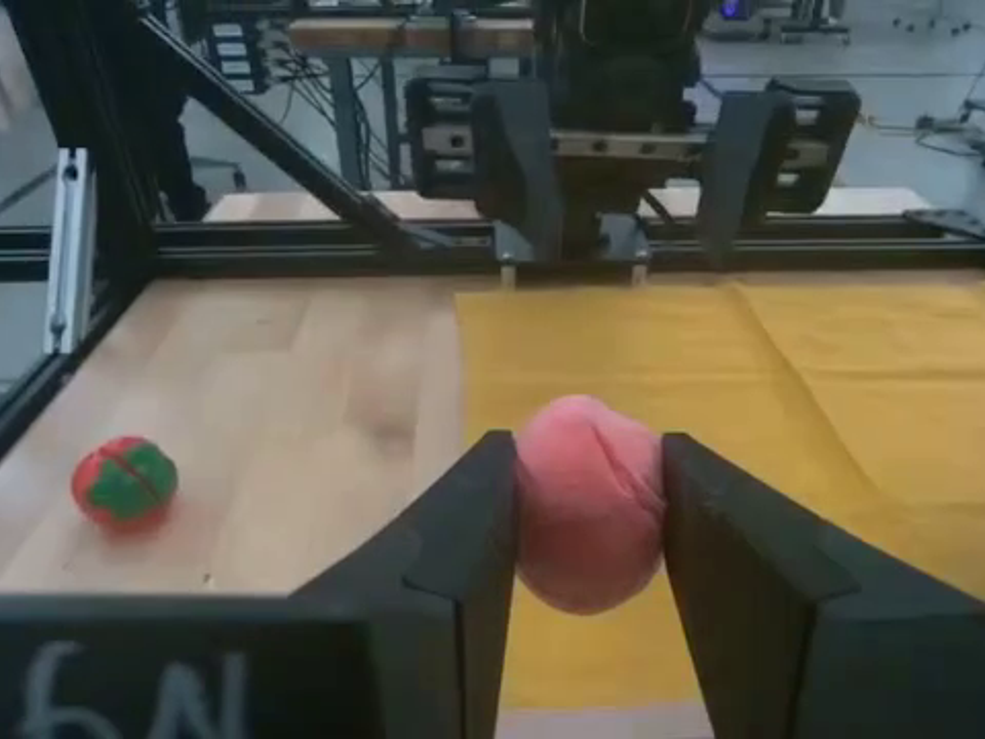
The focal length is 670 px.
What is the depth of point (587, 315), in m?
0.49
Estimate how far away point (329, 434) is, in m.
0.39
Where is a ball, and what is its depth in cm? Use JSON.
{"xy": [592, 506], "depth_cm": 9.7}
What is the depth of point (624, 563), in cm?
9.7
